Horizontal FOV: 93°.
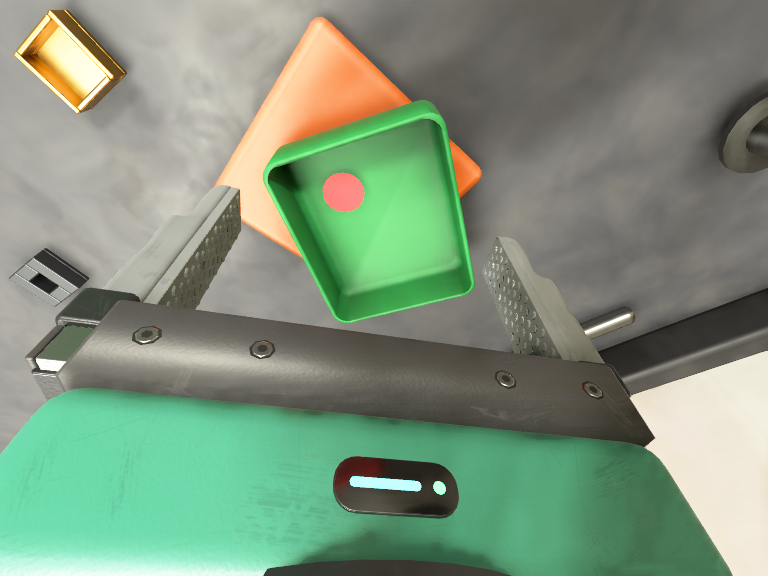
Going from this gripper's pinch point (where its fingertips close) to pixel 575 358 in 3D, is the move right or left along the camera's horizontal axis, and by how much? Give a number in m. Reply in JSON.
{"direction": "right", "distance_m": 0.062}

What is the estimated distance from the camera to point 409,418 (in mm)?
68

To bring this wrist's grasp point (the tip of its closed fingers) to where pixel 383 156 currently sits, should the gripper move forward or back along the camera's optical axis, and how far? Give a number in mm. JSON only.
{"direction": "forward", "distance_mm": 58}

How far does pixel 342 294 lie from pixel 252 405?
0.218 m

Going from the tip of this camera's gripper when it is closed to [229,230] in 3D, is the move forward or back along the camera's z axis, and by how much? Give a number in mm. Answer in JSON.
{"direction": "back", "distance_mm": 22}

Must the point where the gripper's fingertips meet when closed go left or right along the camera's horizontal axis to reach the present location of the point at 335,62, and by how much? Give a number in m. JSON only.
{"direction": "left", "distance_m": 0.020}

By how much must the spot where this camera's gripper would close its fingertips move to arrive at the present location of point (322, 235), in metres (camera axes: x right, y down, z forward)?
(-0.036, -0.012, 0.089)

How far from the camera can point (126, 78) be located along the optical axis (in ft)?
0.677

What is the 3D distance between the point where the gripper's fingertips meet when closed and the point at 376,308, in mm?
106

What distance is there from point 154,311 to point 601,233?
0.964 feet

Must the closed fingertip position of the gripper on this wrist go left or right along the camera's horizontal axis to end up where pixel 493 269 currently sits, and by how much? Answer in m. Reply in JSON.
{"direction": "right", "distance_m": 0.054}

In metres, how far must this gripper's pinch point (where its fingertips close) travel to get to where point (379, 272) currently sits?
0.110

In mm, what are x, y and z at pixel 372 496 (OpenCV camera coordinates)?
(-2, 30, 53)

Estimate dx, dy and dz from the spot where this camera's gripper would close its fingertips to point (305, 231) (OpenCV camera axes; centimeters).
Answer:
(-4.5, -1.2, 7.3)

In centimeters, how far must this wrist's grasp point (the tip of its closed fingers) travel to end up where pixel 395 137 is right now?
8.2

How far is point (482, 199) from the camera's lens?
0.256 metres

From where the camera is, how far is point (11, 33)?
0.632 ft

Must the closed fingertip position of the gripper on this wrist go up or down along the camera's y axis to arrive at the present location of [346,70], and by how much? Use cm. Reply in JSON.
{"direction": "up", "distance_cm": 9.2}

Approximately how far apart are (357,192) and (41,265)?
0.236m

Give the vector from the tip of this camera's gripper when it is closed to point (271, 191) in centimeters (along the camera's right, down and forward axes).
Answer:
(-5.5, -2.8, 3.7)
